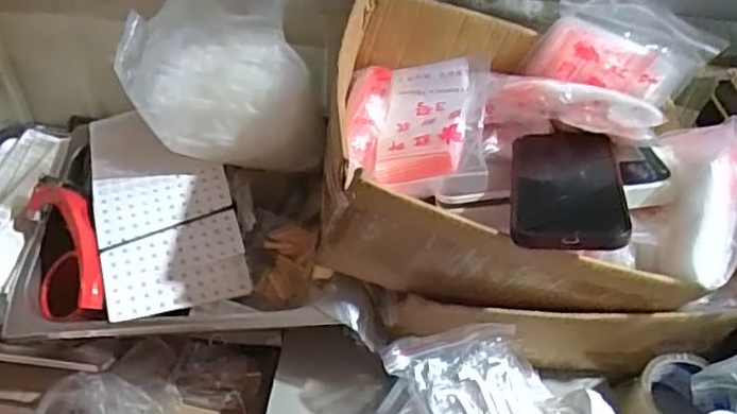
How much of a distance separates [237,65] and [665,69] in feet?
1.29

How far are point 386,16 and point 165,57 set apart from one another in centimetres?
21.3

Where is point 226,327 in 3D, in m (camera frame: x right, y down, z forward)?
(-0.123, 0.105, 0.560)

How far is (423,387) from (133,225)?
307 mm

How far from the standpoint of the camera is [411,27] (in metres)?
0.64

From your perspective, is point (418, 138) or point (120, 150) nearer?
point (418, 138)

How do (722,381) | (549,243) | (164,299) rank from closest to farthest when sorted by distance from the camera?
(549,243) → (722,381) → (164,299)

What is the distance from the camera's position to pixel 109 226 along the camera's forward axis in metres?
0.60

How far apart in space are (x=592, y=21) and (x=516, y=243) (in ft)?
0.84

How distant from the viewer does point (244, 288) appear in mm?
599

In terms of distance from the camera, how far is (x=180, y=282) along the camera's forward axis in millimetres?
589

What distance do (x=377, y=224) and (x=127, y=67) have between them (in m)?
0.23

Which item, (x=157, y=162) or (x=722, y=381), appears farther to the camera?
(x=157, y=162)

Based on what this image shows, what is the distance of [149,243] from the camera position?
59.7cm

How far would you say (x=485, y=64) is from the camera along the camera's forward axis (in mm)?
631

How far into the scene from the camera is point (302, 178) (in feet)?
2.22

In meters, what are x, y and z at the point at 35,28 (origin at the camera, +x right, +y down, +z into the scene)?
(-0.368, -0.198, 0.713)

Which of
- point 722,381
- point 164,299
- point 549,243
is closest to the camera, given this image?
point 549,243

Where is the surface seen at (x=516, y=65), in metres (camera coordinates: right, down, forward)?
(0.151, -0.145, 0.658)

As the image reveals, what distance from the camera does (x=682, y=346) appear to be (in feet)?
1.91

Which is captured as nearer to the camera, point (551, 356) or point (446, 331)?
point (446, 331)

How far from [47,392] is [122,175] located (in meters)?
0.22

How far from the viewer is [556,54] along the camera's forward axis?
617 millimetres
